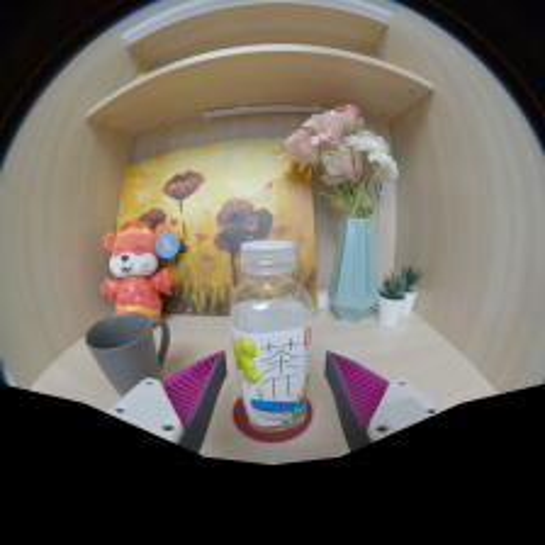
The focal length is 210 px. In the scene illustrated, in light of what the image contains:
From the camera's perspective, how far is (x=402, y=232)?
46.3cm

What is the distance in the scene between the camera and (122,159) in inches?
16.43

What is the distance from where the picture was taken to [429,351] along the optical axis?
10.42 inches

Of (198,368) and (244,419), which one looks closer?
(198,368)

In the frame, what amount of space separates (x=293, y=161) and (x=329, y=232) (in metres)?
0.190

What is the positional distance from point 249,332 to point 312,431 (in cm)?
13.9

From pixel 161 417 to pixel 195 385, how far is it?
1.61 inches

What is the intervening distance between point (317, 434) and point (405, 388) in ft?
0.440

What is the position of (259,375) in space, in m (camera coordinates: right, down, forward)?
(-0.010, 0.078, 0.145)

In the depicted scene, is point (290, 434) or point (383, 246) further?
point (383, 246)

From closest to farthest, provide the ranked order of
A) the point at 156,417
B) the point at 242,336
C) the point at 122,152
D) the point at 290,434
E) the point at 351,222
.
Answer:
the point at 156,417 < the point at 242,336 < the point at 290,434 < the point at 351,222 < the point at 122,152

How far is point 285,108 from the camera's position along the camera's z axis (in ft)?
1.331

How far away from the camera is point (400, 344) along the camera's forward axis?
0.305 m

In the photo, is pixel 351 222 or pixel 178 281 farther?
pixel 178 281

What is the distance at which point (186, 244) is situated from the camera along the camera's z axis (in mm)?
435

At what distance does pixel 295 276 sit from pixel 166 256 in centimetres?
26.6

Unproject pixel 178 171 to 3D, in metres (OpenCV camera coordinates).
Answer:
(-0.226, -0.240, 0.433)

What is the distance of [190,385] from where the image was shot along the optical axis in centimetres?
10.4

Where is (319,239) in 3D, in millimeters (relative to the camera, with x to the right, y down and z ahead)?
(113, -78, 503)

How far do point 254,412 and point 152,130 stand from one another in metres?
0.696

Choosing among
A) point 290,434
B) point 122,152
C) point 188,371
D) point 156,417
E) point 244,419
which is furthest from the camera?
point 122,152

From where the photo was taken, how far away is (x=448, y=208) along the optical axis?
0.275 m

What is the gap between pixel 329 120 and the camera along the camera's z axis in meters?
0.267
